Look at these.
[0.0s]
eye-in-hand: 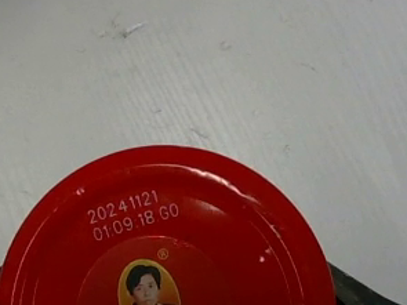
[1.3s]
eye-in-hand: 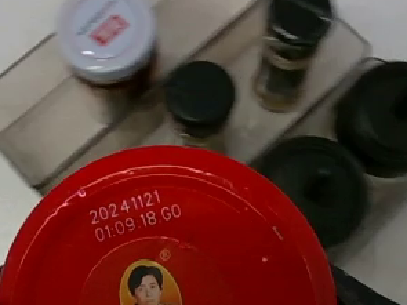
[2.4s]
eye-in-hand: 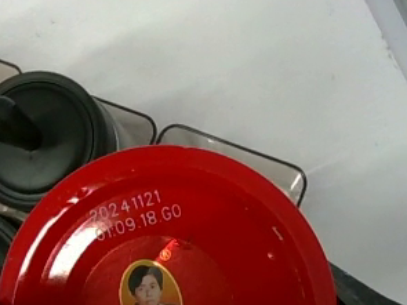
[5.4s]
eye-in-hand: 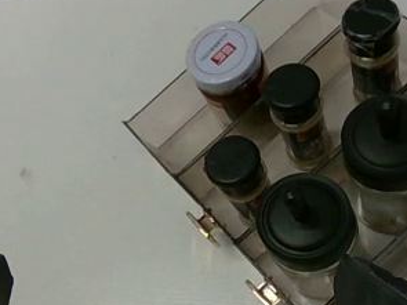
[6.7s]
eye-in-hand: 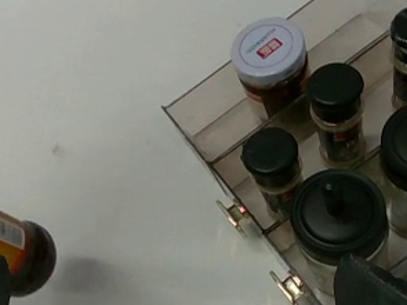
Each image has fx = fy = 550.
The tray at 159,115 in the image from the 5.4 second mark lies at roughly 51 centimetres from the camera.
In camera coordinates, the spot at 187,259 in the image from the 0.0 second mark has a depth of 10 centimetres.
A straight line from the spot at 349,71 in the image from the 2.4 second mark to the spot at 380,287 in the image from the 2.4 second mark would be 13 centimetres long.
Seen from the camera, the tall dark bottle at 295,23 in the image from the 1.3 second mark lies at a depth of 32 centimetres.
